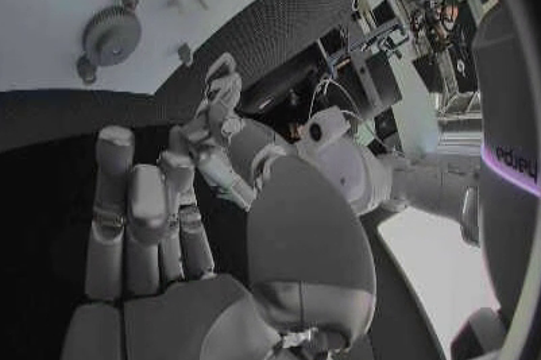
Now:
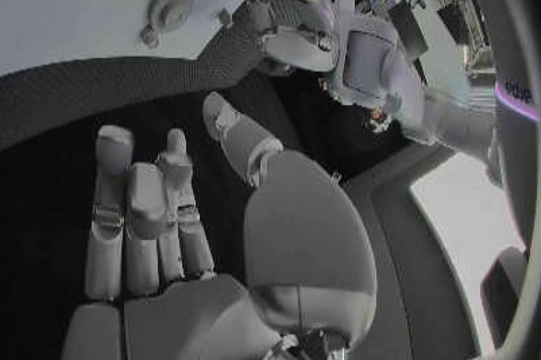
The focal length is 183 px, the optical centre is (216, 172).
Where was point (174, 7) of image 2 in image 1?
[113, 38]
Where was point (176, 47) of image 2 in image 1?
[122, 83]
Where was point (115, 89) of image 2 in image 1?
[55, 121]
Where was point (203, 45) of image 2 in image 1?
[159, 82]
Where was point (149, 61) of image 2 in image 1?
[93, 94]
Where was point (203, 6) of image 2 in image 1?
[153, 38]
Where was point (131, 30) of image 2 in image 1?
[65, 60]
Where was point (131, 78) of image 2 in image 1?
[73, 111]
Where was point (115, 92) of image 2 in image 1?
[55, 124]
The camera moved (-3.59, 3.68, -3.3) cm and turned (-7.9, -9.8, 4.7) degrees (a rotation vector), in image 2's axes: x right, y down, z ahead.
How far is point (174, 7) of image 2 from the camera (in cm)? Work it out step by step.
Same point in image 1: (113, 38)
Lens distortion: too large to triangulate
Depth by eye: about 17.1 cm
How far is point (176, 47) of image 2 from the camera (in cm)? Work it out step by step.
Same point in image 1: (122, 83)
Lens distortion: too large to triangulate
Depth by eye: about 27.7 cm
